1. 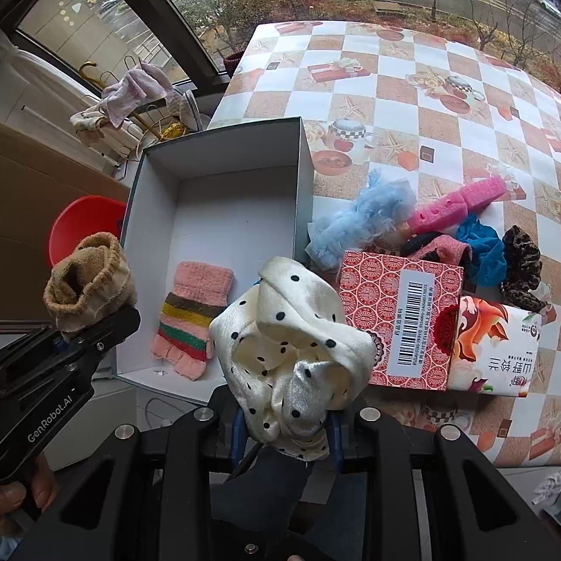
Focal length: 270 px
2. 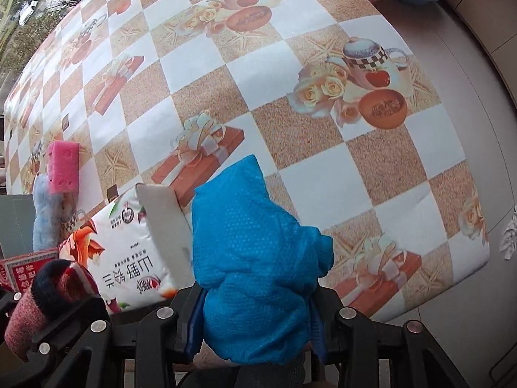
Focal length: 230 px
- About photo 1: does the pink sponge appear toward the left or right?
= right
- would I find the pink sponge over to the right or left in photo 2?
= left
